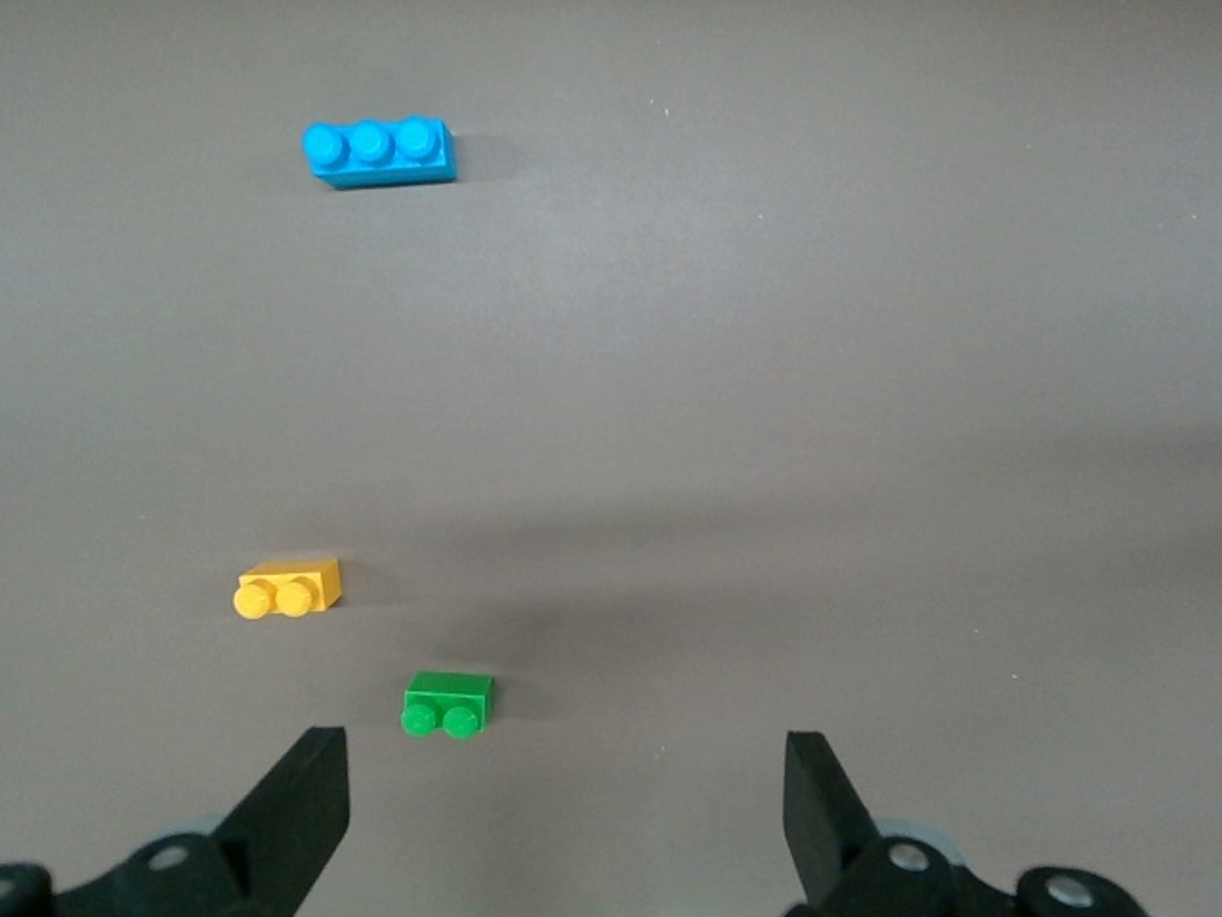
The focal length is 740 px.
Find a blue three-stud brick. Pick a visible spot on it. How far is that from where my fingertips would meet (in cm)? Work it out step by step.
Where the fingertips would meet: pixel (570, 746), depth ~ 16.4 cm
Blue three-stud brick: pixel (367, 153), depth ~ 50.3 cm
Ahead = object depth - fingertip depth = 50.3 - 16.4 = 33.9 cm
Right of the fingertips ~ -16.0 cm
Down from the fingertips ~ -27.6 cm
Total distance = sqrt(ahead**2 + right**2 + down**2) = sqrt(33.9**2 + (-16.0)**2 + (-27.6)**2) = 46.6 cm
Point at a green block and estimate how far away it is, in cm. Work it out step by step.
Location: (451, 702)
Edges: (406, 703), (492, 707)
Size in pixels = sqrt((492 - 406)**2 + (707 - 703)**2) = 86 px
Actual size ~ 6.6 cm
Distance from the camera = focal length * actual size / size in pixels = 740 * 6.6 / 86 = 56.8 cm
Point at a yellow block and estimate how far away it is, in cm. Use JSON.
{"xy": [277, 587], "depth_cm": 55.7}
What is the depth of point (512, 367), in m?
0.573
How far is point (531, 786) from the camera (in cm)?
62.9
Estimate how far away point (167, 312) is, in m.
0.562
